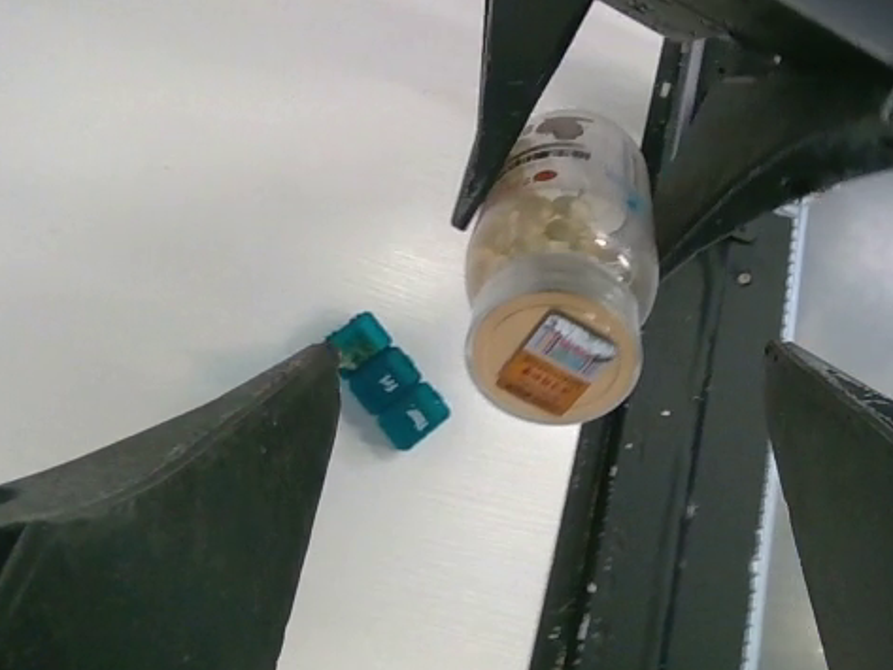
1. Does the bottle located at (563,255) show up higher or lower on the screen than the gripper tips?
higher
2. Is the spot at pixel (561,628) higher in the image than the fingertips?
no
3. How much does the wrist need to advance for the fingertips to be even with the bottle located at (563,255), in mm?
31 millimetres
